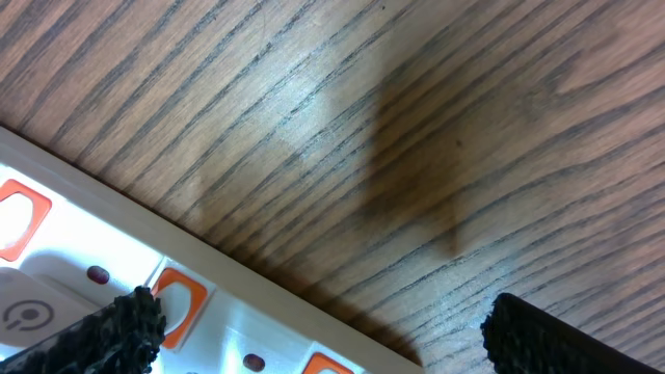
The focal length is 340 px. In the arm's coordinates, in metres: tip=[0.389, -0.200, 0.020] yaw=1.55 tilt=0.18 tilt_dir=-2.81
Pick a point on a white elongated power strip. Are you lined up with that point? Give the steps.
White elongated power strip: at (245, 328)
Where the gripper would land: (334, 265)
Offset right in the image: about -0.026 m
Offset up in the image: about -0.012 m
Image right, in the arm's axes = (cos(yaw), sin(yaw)) = (cos(1.55), sin(1.55)) = (0.021, 1.000)
Image up, in the arm's axes = (-sin(yaw), cos(yaw)) = (-1.000, 0.021)
Move = offset right * image right + offset up * image up = -0.026 * (0.021, 1.000) + (-0.012) * (-1.000, 0.021) = (0.011, -0.026) m
Target = tip + move = (0.389, -0.200) + (0.011, -0.026) = (0.400, -0.226) m
Length of the move = sqrt(0.011^2 + (-0.026)^2) = 0.028 m
Lined up (within 0.02 m)? 0.028 >= 0.02, so no
